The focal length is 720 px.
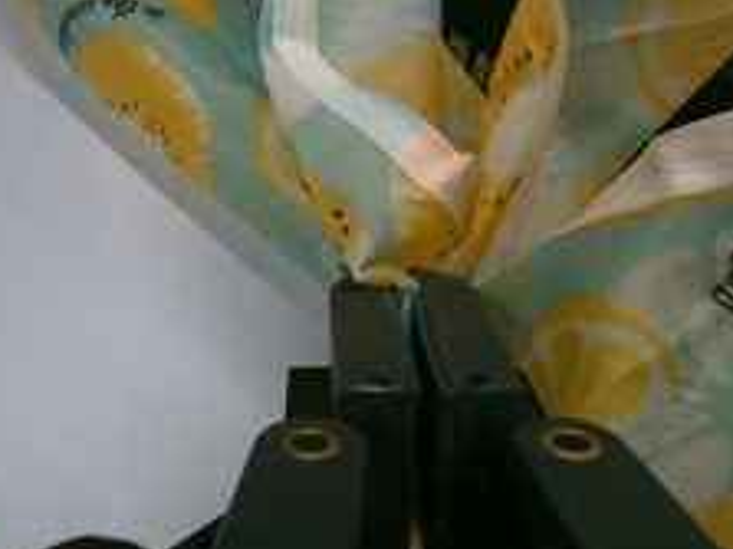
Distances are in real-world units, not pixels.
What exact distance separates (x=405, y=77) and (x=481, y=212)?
25 millimetres

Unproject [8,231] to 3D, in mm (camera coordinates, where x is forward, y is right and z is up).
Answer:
(169, -87, 10)

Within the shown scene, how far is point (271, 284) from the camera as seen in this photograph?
168 mm

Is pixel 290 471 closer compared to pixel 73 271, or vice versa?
pixel 290 471

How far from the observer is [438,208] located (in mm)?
105

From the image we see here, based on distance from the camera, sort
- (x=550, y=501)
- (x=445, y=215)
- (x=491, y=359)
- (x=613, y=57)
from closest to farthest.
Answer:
(x=550, y=501)
(x=491, y=359)
(x=445, y=215)
(x=613, y=57)

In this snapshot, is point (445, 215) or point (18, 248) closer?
point (445, 215)

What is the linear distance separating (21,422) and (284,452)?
10.2cm

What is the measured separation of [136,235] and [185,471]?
6.0 cm

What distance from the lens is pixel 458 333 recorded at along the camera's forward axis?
0.293 feet

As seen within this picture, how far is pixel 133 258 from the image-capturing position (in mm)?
169

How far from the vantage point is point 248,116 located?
0.518 ft

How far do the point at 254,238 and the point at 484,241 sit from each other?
0.076m

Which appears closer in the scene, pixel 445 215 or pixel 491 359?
pixel 491 359

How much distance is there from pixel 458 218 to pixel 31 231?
113 mm

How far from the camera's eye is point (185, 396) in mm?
153

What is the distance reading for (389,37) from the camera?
0.113 meters

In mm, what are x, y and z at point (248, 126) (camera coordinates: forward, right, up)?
(157, -26, 33)

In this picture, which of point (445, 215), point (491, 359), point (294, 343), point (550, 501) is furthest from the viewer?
point (294, 343)

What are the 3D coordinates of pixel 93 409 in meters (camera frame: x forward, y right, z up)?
(0.150, -0.059, -0.029)

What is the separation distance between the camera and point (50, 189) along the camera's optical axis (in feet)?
0.577

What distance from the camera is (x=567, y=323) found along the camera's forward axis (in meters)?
0.118
